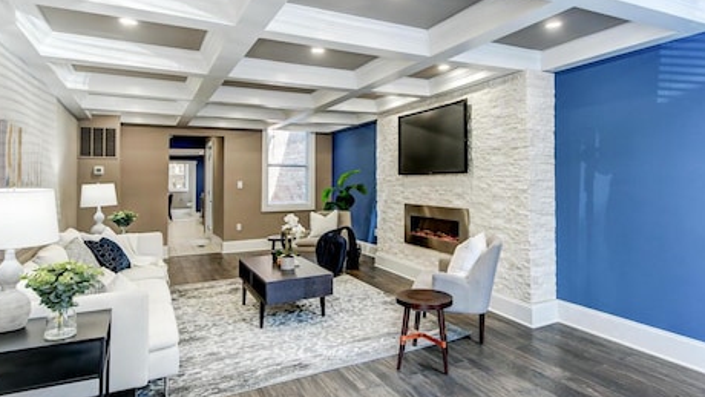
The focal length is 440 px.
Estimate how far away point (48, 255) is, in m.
3.574
